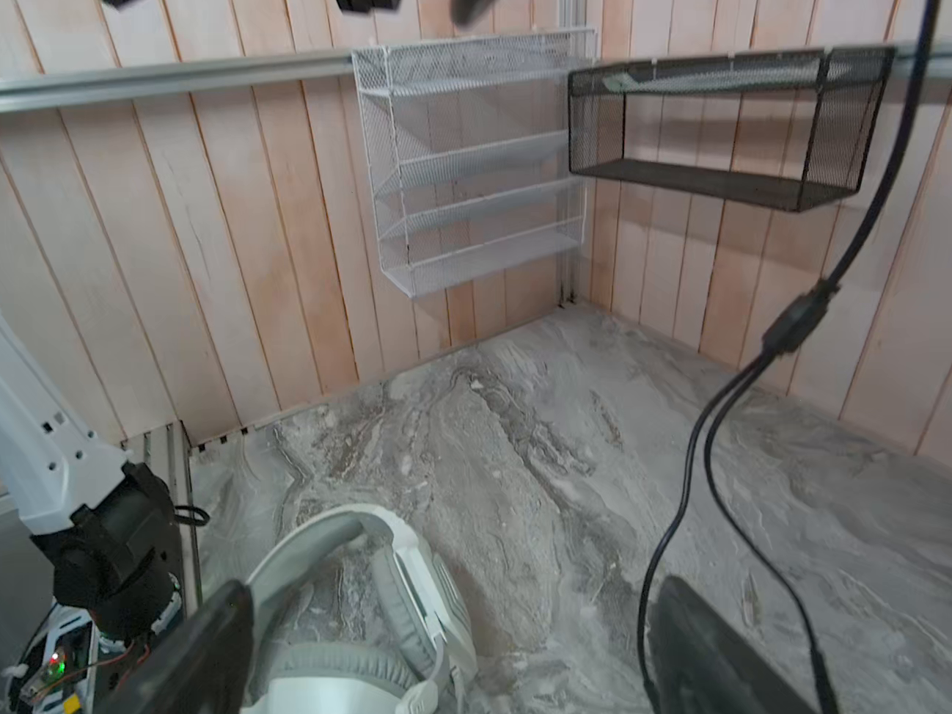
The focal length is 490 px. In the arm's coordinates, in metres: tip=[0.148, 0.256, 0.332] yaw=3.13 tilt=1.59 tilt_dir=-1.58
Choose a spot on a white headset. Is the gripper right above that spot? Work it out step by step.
White headset: at (348, 701)
Going straight down, the gripper lands: below the image
Offset right in the image ≈ -0.079 m
Offset up in the image ≈ 0.109 m
Image right, in the arm's axes = (cos(yaw), sin(yaw)) = (cos(3.13), sin(3.13)) = (-1.000, 0.012)
Image up, in the arm's axes = (-sin(yaw), cos(yaw)) = (-0.012, -1.000)
Move = offset right × image right + offset up × image up = -0.079 × (-1.000, 0.012) + 0.109 × (-0.012, -1.000) = (0.078, -0.110) m
New position = tip + move = (0.148, 0.256) + (0.078, -0.110) = (0.226, 0.146) m
Distance to move = √(0.078² + (-0.110)²) = 0.135 m
Lined up (within 0.02 m)? 0.135 ≥ 0.02, so no
